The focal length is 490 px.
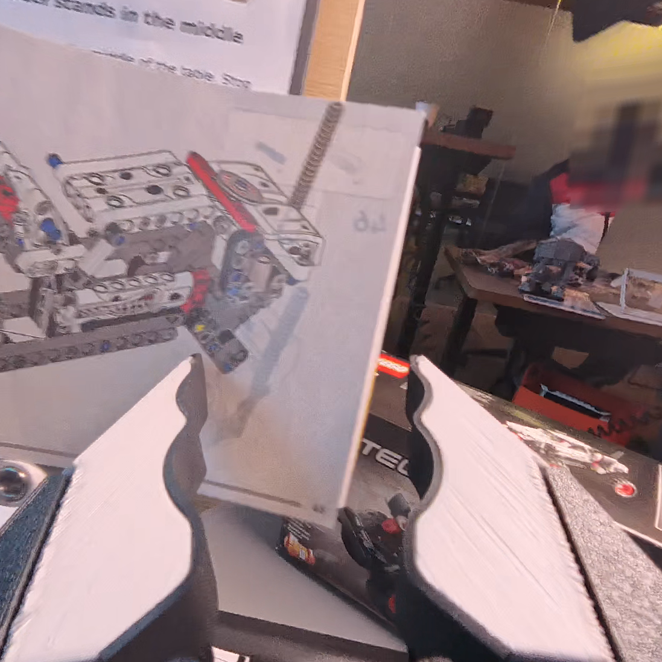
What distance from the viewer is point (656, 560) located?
209 mm

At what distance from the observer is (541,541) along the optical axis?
74mm

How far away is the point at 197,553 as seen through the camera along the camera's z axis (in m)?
0.069

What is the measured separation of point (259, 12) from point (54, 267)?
0.341ft

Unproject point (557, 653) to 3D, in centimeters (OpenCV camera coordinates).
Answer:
(2.9, 4.2, 5.7)

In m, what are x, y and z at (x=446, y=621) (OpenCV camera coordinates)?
(0.016, 0.041, 0.063)

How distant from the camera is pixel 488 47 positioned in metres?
3.341

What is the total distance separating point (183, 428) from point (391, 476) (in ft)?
0.646

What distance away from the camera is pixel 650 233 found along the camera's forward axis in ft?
5.102

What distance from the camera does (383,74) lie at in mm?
3406

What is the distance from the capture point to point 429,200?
1.728 meters

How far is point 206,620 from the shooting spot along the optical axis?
0.221 feet

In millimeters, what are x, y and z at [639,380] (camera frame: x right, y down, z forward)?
(1010, 183, 1637)

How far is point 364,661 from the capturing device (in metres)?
0.269
